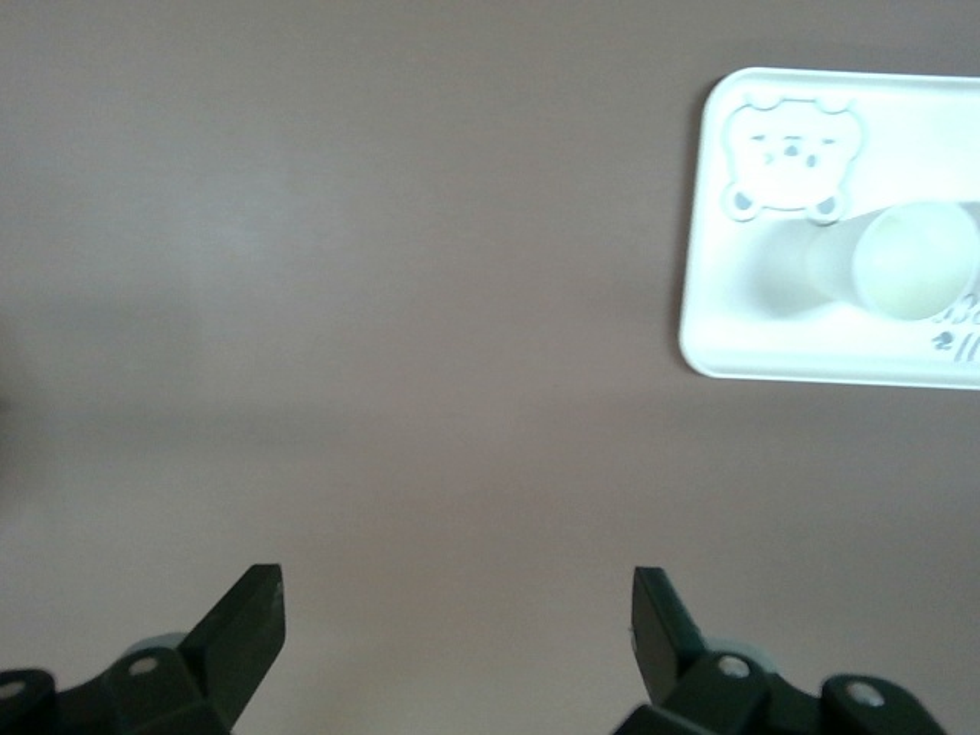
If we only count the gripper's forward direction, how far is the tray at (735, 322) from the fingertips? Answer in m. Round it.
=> 0.30m.
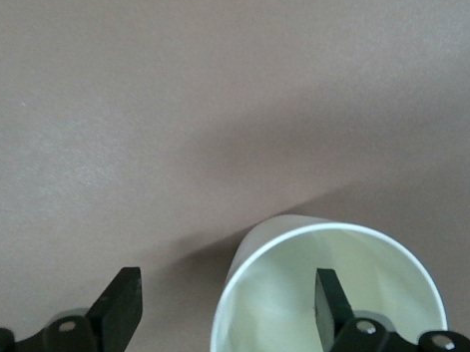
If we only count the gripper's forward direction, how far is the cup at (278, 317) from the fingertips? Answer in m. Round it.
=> 0.04m.
